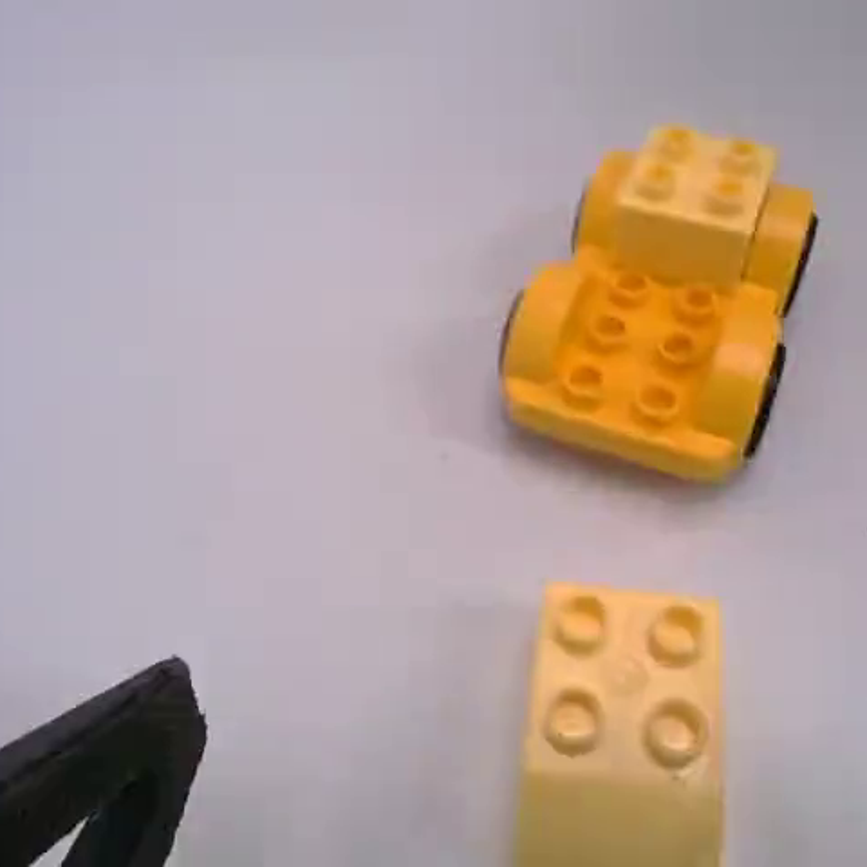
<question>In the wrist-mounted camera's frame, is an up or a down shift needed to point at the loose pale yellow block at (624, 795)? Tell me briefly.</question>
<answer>Camera frame says down.</answer>
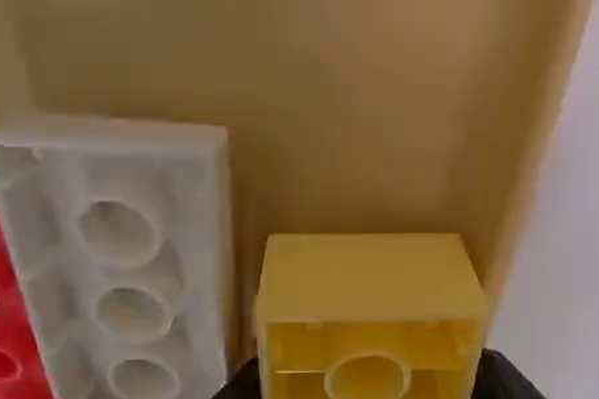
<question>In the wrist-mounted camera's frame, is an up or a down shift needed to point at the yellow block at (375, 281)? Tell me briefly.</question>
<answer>Camera frame says up.</answer>
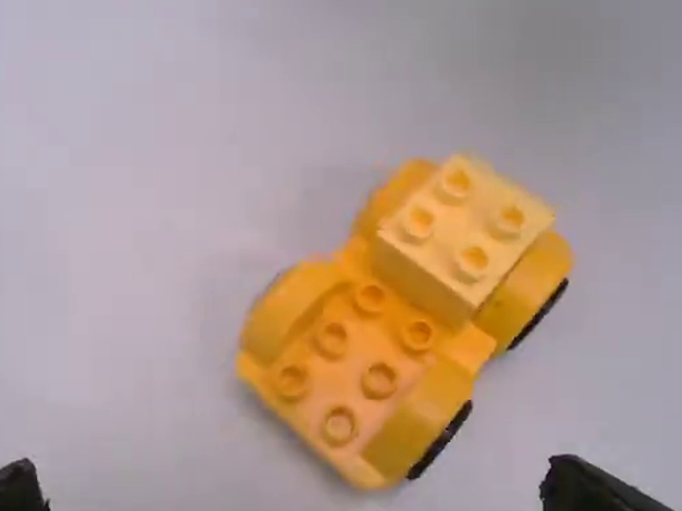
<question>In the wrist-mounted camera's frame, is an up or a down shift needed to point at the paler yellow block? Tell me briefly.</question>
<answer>Camera frame says up.</answer>
